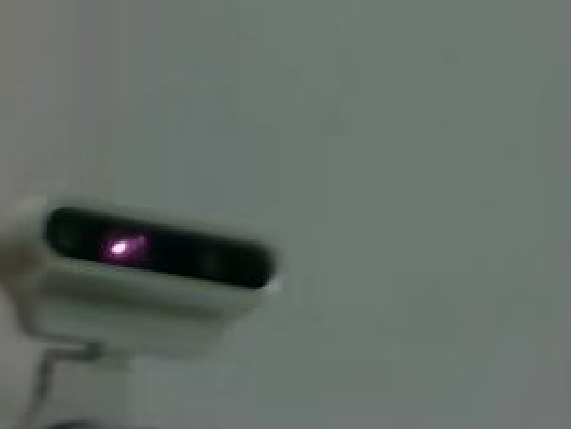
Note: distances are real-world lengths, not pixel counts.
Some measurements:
distance from the point at (171, 59) to the point at (363, 229) is roughly 16.0 cm
By my estimate, the point at (503, 154) is 85.3 cm from the camera.
Measured from the camera, the point at (363, 229) is 82.7 cm away.
The depth of the point at (326, 412) is 81.8 cm.
